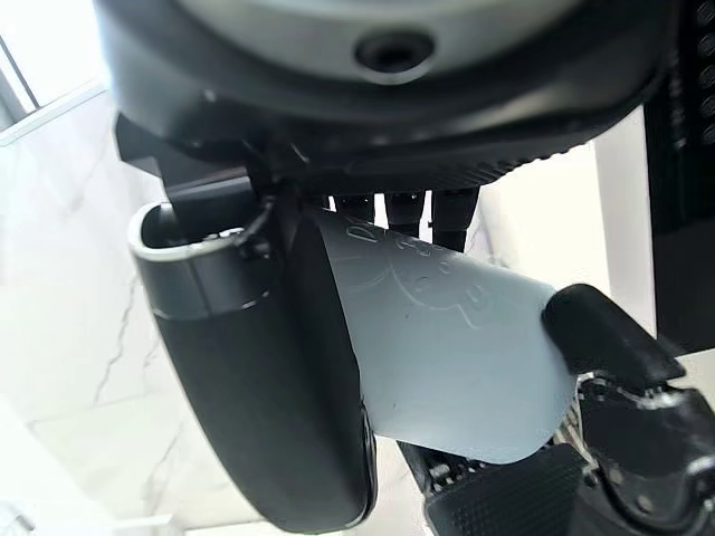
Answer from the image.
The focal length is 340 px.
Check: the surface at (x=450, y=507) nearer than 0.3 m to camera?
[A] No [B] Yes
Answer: [B] Yes
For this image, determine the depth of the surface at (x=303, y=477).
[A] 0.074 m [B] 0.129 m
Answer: [A] 0.074 m
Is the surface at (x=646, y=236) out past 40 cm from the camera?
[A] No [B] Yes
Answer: [A] No
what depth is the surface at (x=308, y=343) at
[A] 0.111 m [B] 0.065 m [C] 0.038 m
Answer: [B] 0.065 m
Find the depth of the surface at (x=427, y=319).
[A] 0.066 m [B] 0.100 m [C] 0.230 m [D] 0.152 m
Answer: [B] 0.100 m
